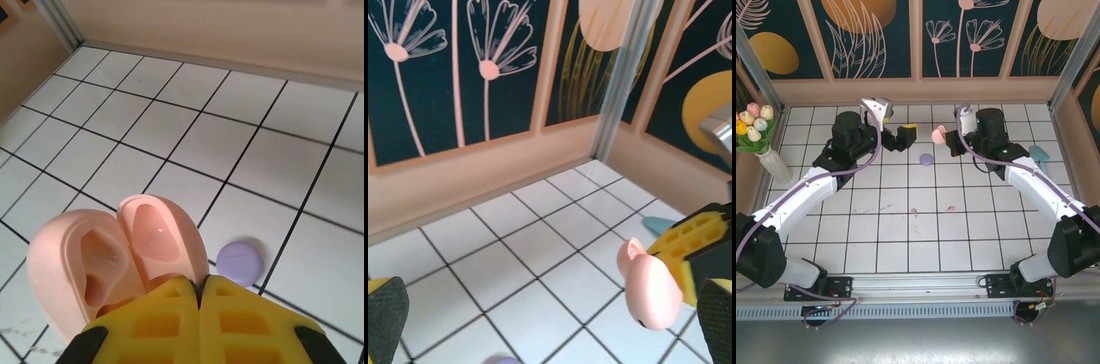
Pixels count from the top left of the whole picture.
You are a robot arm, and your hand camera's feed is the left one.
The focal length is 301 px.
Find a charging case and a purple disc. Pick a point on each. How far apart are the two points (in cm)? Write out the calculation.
Charging case: at (114, 258), depth ≈ 8.6 cm
Purple disc: at (239, 261), depth ≈ 31.1 cm
Offset across the image ≈ 9.2 cm
Depth offset = 31.1 - 8.6 = 22.5 cm
Straight-line distance = √(offset across the image² + depth offset²) = √(9.2² + 22.5²) = 24.3 cm
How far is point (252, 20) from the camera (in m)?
0.452
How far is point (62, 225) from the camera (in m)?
0.075
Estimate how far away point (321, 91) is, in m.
0.426
